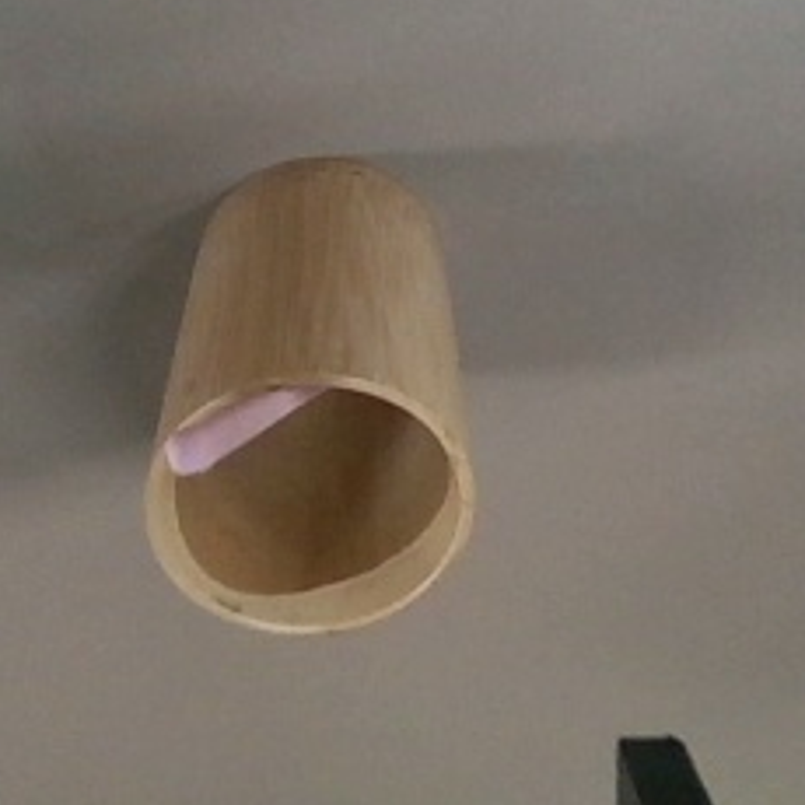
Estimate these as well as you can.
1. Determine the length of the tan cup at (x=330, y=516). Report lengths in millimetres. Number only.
138
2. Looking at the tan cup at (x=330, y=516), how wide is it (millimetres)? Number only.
73
